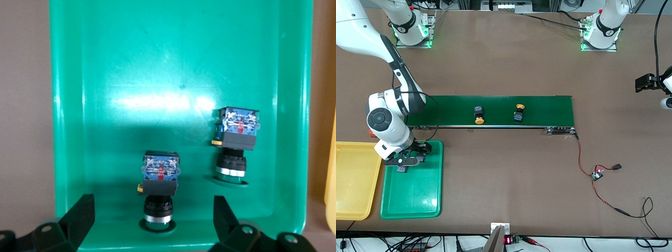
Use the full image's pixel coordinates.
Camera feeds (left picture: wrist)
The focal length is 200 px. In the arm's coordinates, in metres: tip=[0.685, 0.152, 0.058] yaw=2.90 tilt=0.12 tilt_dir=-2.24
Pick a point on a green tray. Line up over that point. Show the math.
Green tray: pixel (157, 68)
Going straight down, the gripper lands at: (155, 189)
Offset right in the picture ≈ 0.004 m
Offset up in the picture ≈ 0.122 m
Picture right, in the arm's axes = (cos(yaw), sin(yaw)) = (cos(2.90), sin(2.90)) = (-0.971, 0.239)
Picture up, in the arm's axes = (-sin(yaw), cos(yaw)) = (-0.239, -0.971)
Move = offset right · picture right + offset up · picture up = 0.004 · (-0.971, 0.239) + 0.122 · (-0.239, -0.971) = (-0.033, -0.118) m
Target = tip + move = (0.685, 0.152) + (-0.033, -0.118) = (0.652, 0.034) m
Length of the move = √((-0.033)² + (-0.118)²) = 0.123 m
Lined up already (within 0.02 m)? 0.123 ≥ 0.02, so no
